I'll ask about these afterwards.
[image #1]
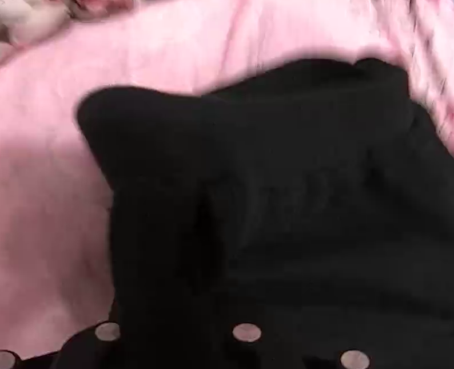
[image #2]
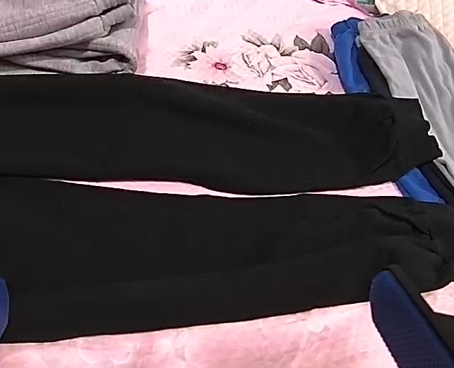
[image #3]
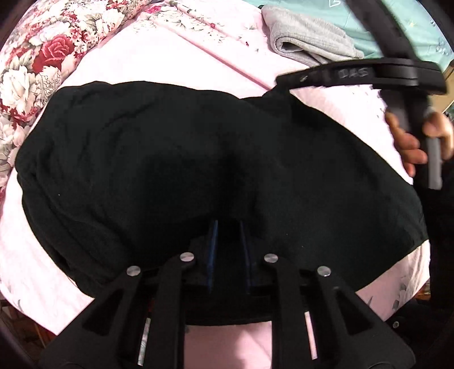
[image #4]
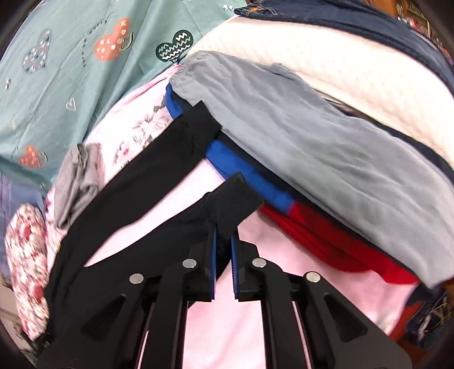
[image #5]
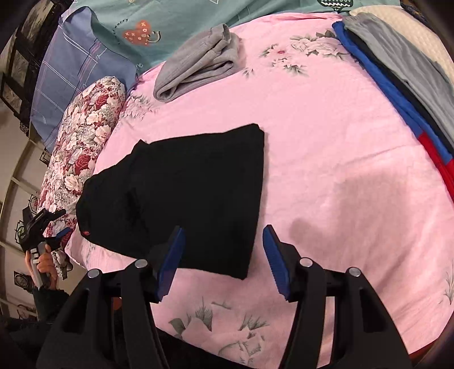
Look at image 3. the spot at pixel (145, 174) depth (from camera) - 12 cm
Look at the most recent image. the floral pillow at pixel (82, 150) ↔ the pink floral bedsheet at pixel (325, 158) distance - 70 cm
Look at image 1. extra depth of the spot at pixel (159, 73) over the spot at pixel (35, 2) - 7 cm
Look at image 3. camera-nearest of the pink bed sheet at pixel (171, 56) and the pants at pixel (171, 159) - the pants
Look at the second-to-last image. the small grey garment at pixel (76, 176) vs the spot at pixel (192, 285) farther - the small grey garment at pixel (76, 176)
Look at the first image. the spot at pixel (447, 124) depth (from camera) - 33 cm
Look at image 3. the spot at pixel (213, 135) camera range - 14 cm
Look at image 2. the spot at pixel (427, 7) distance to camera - 59 cm
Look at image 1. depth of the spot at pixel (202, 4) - 20 cm
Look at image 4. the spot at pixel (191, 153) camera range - 28 cm
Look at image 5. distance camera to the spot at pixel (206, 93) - 35 cm
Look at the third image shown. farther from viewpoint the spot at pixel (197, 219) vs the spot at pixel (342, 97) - the spot at pixel (342, 97)
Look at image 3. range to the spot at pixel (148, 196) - 12 cm
